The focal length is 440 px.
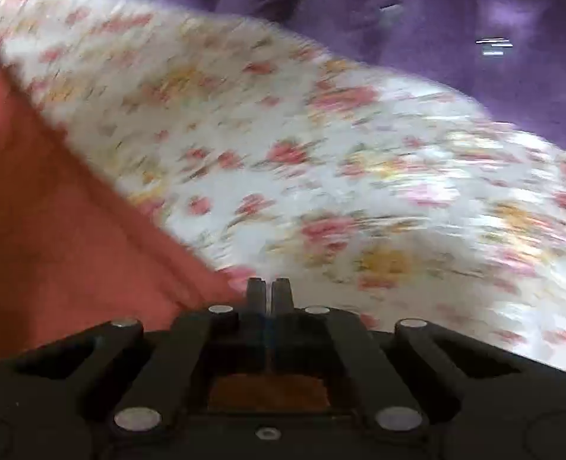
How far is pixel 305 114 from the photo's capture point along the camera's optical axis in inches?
12.01

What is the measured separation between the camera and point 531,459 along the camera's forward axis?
0.046 m

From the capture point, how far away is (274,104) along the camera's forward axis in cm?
31.0

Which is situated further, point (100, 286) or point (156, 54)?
point (156, 54)

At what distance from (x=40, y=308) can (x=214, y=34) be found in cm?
31.5

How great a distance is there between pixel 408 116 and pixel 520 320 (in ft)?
0.613

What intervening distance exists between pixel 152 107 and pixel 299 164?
0.115 m

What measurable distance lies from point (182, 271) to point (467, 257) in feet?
0.466

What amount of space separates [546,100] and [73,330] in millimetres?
380

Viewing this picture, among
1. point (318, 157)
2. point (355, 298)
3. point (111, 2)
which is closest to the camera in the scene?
point (355, 298)

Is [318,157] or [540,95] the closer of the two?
[318,157]

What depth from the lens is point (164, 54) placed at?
34.9 centimetres

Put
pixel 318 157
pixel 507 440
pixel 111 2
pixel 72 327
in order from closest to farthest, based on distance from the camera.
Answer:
1. pixel 507 440
2. pixel 72 327
3. pixel 318 157
4. pixel 111 2

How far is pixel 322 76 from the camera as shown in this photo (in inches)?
13.90

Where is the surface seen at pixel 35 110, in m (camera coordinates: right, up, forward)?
(-0.170, 0.079, 0.261)

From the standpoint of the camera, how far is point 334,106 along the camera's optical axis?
0.320 meters

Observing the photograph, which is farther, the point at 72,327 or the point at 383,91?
the point at 383,91

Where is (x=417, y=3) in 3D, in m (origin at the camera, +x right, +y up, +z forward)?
(0.120, 0.194, 0.337)

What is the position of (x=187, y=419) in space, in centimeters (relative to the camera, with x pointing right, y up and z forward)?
(-1.4, -2.8, 6.0)

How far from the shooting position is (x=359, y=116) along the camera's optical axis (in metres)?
0.311

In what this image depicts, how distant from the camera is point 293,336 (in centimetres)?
10.1

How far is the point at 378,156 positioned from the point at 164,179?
0.440ft

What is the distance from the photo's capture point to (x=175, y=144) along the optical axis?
0.262 m
